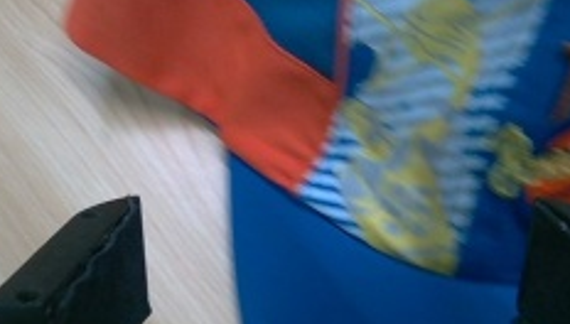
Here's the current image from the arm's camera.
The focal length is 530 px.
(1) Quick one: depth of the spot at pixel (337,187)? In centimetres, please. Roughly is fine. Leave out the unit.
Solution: 13
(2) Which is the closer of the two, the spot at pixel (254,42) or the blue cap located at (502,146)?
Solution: blue cap located at (502,146)
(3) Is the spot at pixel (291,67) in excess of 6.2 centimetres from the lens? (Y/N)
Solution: Y.
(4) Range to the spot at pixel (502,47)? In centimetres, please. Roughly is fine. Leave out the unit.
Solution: 10
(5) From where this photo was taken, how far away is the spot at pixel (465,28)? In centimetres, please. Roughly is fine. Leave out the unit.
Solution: 11
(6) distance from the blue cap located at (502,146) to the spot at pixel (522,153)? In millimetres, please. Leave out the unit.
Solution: 4
